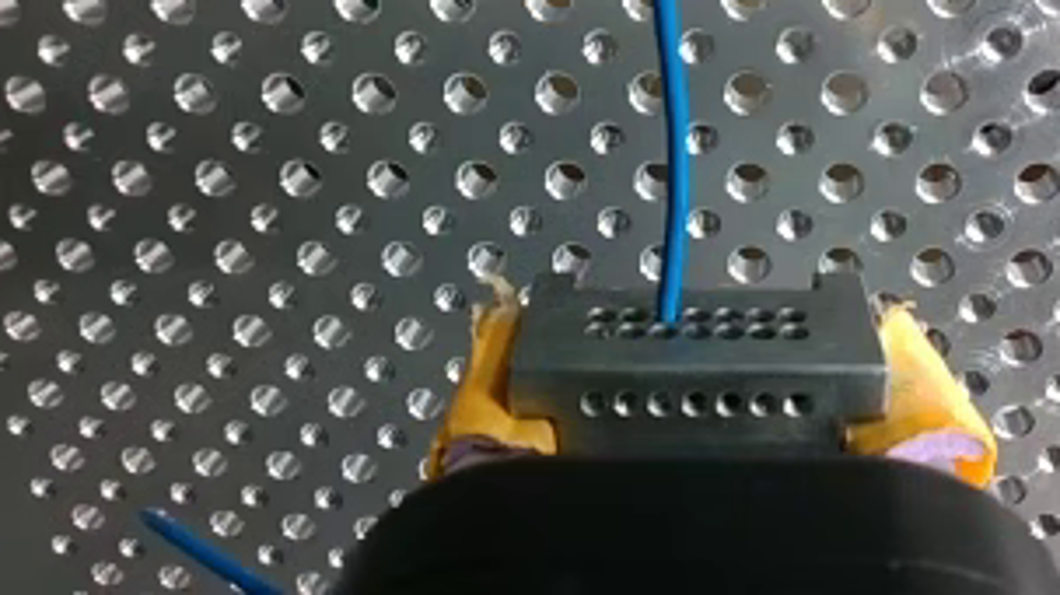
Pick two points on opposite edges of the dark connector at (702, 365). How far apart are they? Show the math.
Actual span ≈ 4.0 cm
Edge pixels: (512, 365), (883, 365)
Span in pixels = 883 - 512 = 371 px
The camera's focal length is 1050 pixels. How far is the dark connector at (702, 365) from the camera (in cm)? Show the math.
Depth = focal length * actual span / span in pixels = 1050 * 4.0 / 371 = 11.3 cm
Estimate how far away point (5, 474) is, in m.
0.28
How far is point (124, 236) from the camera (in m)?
0.25
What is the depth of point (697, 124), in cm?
22.2
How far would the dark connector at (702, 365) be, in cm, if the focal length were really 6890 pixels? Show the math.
Depth = focal length * actual span / span in pixels = 6890 * 4.0 / 371 = 74.3 cm
